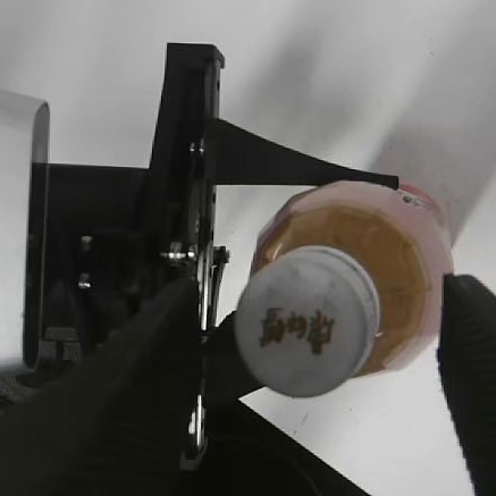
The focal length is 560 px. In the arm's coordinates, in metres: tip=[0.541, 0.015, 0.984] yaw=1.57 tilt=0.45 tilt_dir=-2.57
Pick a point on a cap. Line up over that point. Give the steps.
Cap: at (308, 336)
Going straight down, the gripper lands at: (322, 319)
Offset right in the image: about -0.002 m
Offset up in the image: about -0.002 m
Image right, in the arm's axes = (cos(yaw), sin(yaw)) = (cos(1.57), sin(1.57)) = (0.001, 1.000)
Image up, in the arm's axes = (-sin(yaw), cos(yaw)) = (-1.000, 0.001)
Move = offset right * image right + offset up * image up = -0.002 * (0.001, 1.000) + (-0.002) * (-1.000, 0.001) = (0.002, -0.002) m
Goal = tip + move = (0.541, 0.015) + (0.002, -0.002) = (0.543, 0.013) m
Length of the move = sqrt(0.002^2 + (-0.002)^2) = 0.003 m
Lined up to begin with (within 0.02 m)? 0.003 < 0.02, so yes
